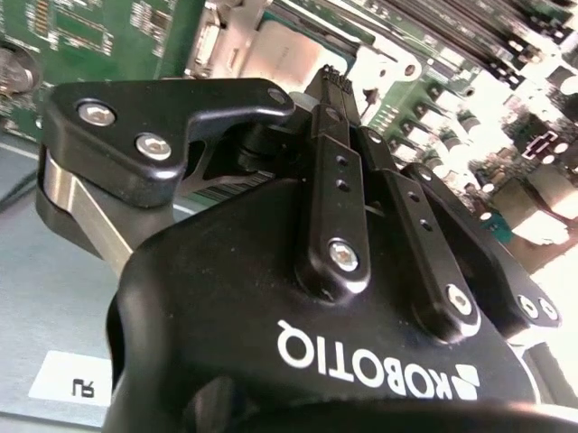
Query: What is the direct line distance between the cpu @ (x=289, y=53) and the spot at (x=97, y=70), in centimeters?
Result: roughly 7.7cm
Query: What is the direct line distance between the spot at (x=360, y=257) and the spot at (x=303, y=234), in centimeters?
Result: roughly 1.4cm
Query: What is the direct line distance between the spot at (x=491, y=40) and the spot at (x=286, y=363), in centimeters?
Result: roughly 15.1cm
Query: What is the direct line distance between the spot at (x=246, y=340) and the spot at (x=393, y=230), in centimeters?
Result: roughly 5.6cm
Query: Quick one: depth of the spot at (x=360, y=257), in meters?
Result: Roughly 0.081m from the viewpoint.
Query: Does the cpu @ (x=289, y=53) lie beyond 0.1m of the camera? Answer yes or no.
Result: Yes.
